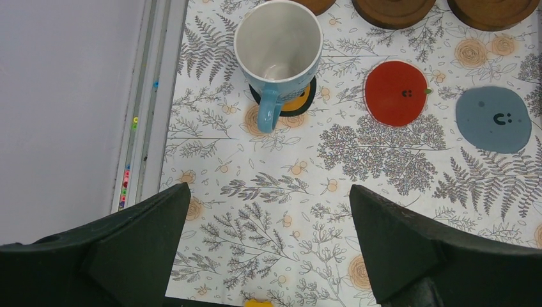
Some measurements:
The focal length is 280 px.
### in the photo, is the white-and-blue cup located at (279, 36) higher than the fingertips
Yep.

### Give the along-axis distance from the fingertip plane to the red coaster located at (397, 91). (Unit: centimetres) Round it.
Roughly 20 centimetres.

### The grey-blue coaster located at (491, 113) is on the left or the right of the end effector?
Easy: right.

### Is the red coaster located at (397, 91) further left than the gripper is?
Nope

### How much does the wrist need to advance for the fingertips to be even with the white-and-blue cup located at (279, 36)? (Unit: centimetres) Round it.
22 centimetres.

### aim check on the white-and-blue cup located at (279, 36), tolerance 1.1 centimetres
Nope

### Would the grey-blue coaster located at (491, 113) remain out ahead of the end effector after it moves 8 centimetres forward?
Yep

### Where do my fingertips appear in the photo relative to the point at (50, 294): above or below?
The fingertips appear above the point at (50, 294) in the photo.

